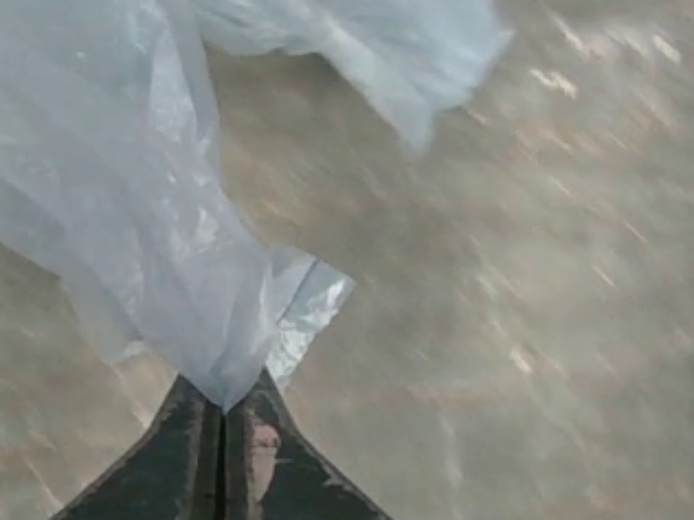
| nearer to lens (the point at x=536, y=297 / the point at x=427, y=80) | The point at x=427, y=80. |
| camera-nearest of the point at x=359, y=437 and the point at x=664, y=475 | The point at x=359, y=437. |
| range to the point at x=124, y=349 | 21.5 centimetres. |
